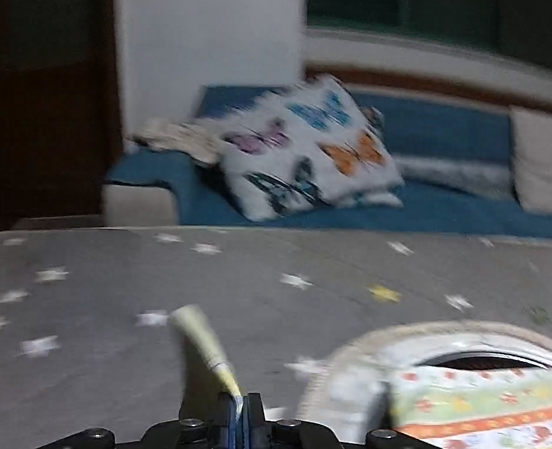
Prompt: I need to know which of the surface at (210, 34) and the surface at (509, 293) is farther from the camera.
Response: the surface at (210, 34)

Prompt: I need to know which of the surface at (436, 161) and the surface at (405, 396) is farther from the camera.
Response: the surface at (436, 161)

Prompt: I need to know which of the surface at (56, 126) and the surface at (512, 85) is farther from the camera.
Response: the surface at (512, 85)

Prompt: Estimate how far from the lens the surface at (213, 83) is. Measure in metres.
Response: 1.82 meters

